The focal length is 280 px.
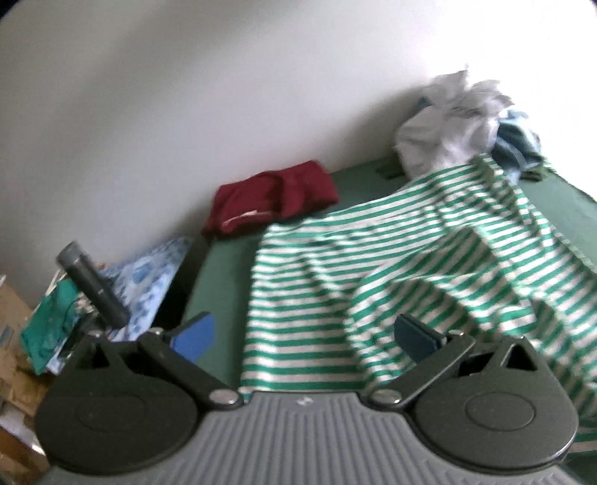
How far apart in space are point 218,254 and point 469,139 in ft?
1.805

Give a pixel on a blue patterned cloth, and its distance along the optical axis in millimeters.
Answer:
[149, 272], 619 millimeters

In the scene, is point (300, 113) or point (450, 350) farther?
point (300, 113)

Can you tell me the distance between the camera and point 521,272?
27.4cm

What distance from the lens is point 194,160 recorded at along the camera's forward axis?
0.659 metres

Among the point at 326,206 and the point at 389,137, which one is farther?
the point at 389,137

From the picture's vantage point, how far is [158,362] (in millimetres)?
71

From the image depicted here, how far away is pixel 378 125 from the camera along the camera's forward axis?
0.639 metres

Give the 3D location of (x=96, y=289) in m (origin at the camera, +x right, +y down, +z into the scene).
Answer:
(-0.416, 0.078, 0.430)

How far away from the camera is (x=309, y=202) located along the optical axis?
0.527m

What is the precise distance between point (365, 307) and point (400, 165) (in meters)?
0.406

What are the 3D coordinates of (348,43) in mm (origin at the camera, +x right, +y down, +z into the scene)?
(95, -480, 515)

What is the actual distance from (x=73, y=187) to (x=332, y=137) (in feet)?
2.688

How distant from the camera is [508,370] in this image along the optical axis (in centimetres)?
6.0

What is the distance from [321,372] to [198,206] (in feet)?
2.005

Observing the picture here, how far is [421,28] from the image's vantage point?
1.573 feet

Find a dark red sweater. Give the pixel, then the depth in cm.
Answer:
[272,197], 56.7 cm

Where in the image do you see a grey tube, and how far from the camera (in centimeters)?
(94,284), 42.7 centimeters

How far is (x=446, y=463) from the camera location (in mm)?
37

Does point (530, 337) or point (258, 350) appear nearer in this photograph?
point (530, 337)

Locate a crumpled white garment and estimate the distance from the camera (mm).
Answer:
(448, 122), 469 mm

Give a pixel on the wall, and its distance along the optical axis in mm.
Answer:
(186,93), 554 mm
